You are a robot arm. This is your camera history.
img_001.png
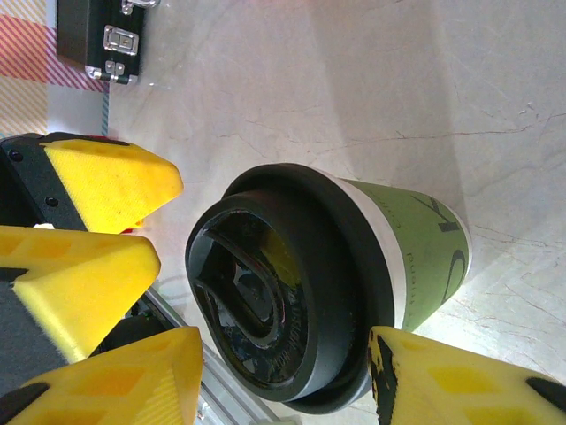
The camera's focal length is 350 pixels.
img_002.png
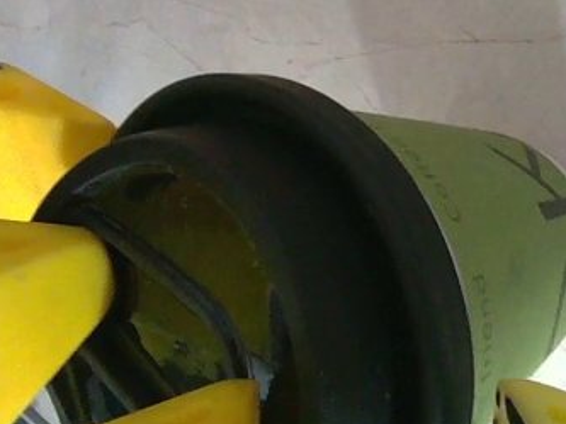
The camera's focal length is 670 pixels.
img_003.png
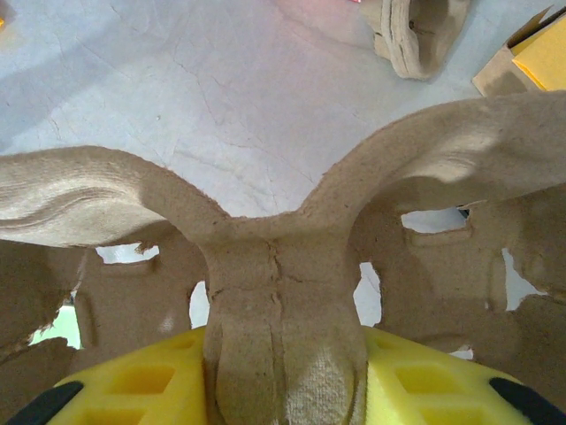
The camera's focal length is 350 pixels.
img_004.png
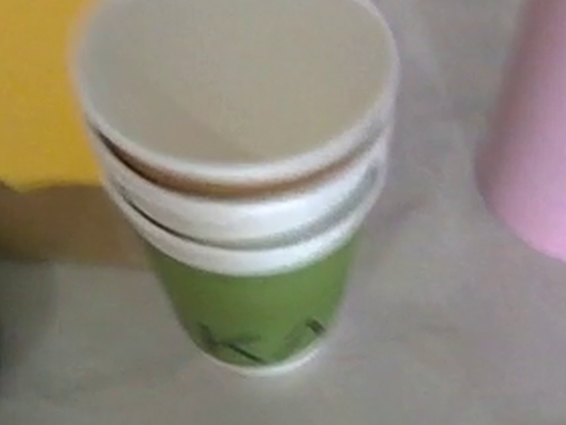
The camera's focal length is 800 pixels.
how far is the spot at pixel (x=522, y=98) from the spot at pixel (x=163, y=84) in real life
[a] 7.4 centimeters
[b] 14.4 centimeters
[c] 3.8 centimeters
[b] 14.4 centimeters
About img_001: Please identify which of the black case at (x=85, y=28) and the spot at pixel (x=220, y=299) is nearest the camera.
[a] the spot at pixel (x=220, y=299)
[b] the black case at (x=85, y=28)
[a] the spot at pixel (x=220, y=299)
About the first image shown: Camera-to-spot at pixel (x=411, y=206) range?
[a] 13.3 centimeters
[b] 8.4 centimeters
[a] 13.3 centimeters
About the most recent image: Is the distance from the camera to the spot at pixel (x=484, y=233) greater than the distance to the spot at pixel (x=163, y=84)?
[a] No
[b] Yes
[b] Yes
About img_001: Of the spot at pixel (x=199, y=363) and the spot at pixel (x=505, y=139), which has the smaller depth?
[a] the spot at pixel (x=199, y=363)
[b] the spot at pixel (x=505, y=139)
[a] the spot at pixel (x=199, y=363)
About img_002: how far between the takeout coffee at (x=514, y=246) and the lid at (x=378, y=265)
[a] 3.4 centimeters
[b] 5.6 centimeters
[a] 3.4 centimeters
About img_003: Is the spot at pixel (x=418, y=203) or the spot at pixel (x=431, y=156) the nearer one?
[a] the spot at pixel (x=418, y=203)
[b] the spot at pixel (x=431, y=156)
[b] the spot at pixel (x=431, y=156)
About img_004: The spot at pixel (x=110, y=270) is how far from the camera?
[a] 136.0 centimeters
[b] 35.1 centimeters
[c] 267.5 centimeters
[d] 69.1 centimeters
[b] 35.1 centimeters
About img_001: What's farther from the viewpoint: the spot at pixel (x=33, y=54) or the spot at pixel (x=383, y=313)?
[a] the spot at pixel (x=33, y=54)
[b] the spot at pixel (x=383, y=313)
[a] the spot at pixel (x=33, y=54)
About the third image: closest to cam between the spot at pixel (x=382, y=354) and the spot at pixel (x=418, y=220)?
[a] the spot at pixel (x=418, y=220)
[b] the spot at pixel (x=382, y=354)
[b] the spot at pixel (x=382, y=354)
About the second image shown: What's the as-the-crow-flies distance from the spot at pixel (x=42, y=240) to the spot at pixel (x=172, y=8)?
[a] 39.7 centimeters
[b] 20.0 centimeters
[b] 20.0 centimeters
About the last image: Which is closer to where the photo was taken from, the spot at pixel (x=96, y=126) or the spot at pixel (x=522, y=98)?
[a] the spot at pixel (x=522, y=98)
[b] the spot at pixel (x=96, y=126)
[b] the spot at pixel (x=96, y=126)
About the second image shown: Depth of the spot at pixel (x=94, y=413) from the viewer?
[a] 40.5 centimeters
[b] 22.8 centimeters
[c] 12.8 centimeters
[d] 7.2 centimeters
[c] 12.8 centimeters
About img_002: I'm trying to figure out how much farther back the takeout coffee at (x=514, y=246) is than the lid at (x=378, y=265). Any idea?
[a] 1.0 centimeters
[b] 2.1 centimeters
[b] 2.1 centimeters
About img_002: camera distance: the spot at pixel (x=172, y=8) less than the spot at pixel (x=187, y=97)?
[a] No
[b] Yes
[a] No
